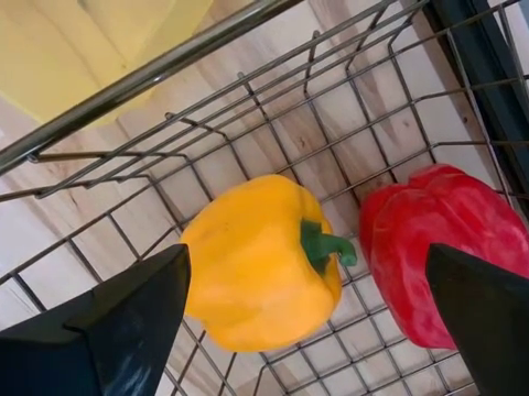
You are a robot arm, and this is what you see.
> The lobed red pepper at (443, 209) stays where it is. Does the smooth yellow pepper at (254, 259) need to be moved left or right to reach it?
Right
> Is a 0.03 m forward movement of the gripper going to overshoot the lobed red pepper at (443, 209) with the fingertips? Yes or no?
No
